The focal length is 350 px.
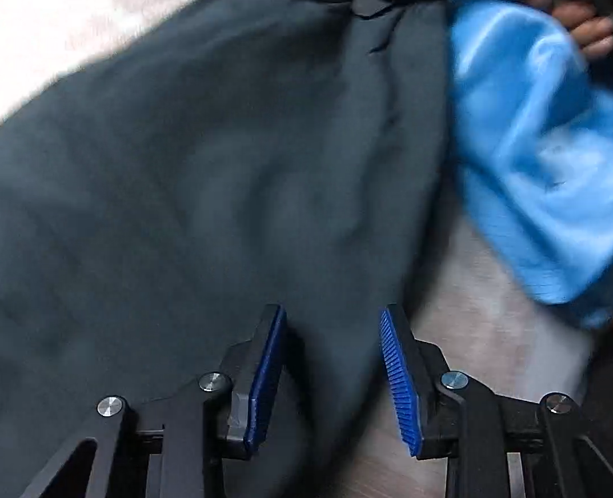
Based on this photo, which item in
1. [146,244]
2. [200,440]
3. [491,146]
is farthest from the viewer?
[491,146]

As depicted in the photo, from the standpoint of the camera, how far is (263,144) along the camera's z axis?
15.8cm

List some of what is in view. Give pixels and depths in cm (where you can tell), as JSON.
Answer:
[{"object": "blue shirt", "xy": [559, 155]}, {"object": "bed", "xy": [56, 7]}, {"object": "dark pants", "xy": [182, 155], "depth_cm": 14.8}]

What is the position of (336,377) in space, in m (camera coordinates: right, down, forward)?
(0.011, 0.052, 0.134)

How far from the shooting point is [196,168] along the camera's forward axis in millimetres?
148

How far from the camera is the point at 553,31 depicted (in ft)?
0.441

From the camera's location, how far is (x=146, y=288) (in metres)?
0.128

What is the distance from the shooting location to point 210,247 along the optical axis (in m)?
0.137

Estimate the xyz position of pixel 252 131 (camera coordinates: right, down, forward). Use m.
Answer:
(-0.027, -0.056, 0.160)

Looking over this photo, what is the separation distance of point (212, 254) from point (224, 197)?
0.082 ft

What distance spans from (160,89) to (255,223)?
0.084m

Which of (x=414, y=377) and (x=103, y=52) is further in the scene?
(x=103, y=52)

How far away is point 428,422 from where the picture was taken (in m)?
0.066

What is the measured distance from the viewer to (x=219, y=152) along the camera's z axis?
0.153m

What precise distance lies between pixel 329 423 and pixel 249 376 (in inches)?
2.67

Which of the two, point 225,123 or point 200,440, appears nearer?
point 200,440

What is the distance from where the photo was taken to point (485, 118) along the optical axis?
17.8 cm

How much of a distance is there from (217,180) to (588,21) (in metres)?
0.254
